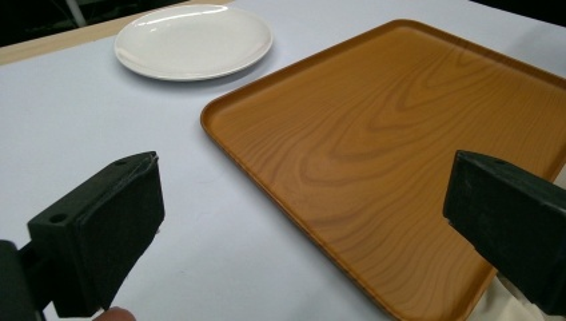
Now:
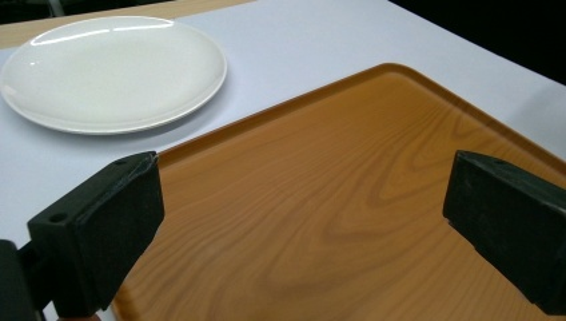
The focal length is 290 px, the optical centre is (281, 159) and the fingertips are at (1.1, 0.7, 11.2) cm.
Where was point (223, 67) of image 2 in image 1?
[270, 36]
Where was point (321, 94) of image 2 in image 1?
[347, 44]
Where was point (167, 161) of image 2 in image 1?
[235, 98]
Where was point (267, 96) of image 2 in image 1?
[305, 51]
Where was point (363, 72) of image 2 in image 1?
[378, 28]
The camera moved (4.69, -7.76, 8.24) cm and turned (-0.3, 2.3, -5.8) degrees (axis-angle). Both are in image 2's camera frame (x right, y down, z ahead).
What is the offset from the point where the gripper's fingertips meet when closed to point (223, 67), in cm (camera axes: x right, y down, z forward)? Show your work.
Match in image 1: (270, 36)
Lens distortion: small
Corrected for the turn = (270, 36) rotated by (0.3, -2.3, 5.8) degrees = (271, 33)
Parallax in x = 271 - 223 = 48 px
Pixels from centre = 271 - 281 = -10 px
Depth = (focal length * move right - pixels from centre * move ahead) / parallax = (290 * 4.69 - (-10) * 8.24) / 48 = (1360.1 - (-82.4)) / 48 = 1442.5 / 48 = 30.1 cm
Right of the camera = (x - centre x) * depth / focal length = (223 - 281) * 30.1 / 290 = -6.0 cm
Down from the camera = (y - centre y) * depth / focal length = (67 - 159) * 30.1 / 290 = -9.5 cm
From the fingertips = (right, down, depth) - fingertips = (-6.0, -9.5, 30.1) - (1.1, 0.7, 11.2) = (-7.1, -10.2, 18.9) cm
Would the fingertips close on that exact spot? no
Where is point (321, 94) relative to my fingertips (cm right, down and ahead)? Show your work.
Match in image 1: (347, 44)
Lens distortion: small
Corrected for the turn = (347, 44) rotated by (0.3, -2.3, 5.8) degrees = (346, 50)
Parallax in y = 50 - 94 = -44 px
Pixels from centre = 50 - 159 = -109 px
Depth = (focal length * move down - pixels from centre * move ahead) / parallax = (290 * (-7.76) - (-109) * 8.24) / (-44) = (-2250.4 - (-898.16)) / (-44) = -1352.24 / (-44) = 30.7 cm
Right of the camera = (x - centre x) * depth / focal length = (321 - 281) * 30.7 / 290 = 4.2 cm
Down from the camera = (y - centre y) * depth / focal length = (94 - 159) * 30.7 / 290 = -6.9 cm
From the fingertips = (right, down, depth) - fingertips = (4.2, -6.9, 30.7) - (1.1, 0.7, 11.2) = (3.1, -7.6, 19.5) cm
Would the fingertips close on that exact spot? no
